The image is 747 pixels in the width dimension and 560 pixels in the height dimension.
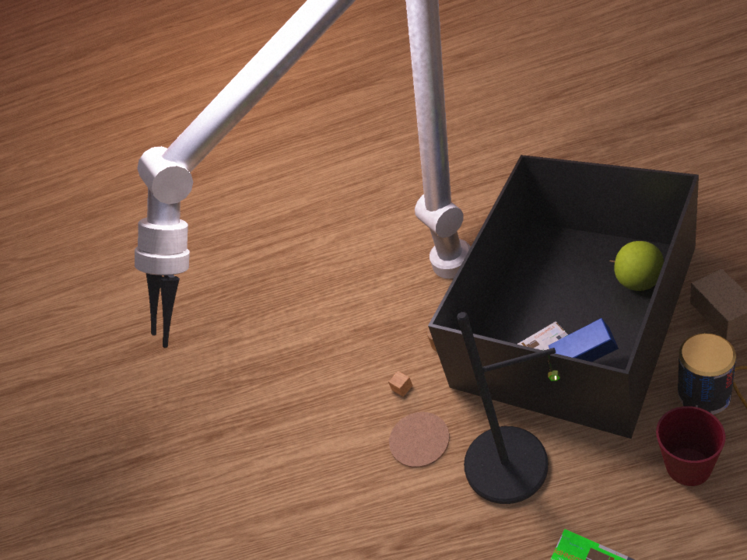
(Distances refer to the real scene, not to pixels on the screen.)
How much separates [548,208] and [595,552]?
0.64 metres

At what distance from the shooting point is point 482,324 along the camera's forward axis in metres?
1.35

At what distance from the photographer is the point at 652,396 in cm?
117.8

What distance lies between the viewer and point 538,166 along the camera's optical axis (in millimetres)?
1366

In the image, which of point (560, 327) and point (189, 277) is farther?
point (189, 277)

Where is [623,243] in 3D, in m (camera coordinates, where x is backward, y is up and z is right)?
(-1.391, 0.067, 0.453)

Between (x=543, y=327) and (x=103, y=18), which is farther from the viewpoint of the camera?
(x=103, y=18)

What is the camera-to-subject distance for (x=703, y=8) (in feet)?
5.91

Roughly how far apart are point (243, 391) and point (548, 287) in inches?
22.96

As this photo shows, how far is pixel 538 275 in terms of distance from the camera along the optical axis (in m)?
1.39

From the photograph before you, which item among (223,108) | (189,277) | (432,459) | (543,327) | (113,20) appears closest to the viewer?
(223,108)

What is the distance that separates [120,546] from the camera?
1.25 m

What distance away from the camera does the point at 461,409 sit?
1253 mm

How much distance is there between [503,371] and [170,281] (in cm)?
51.7

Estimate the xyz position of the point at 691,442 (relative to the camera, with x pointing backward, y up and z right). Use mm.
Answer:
(-1095, -233, 453)

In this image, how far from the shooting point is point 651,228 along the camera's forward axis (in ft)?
4.43

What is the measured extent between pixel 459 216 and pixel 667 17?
873 mm
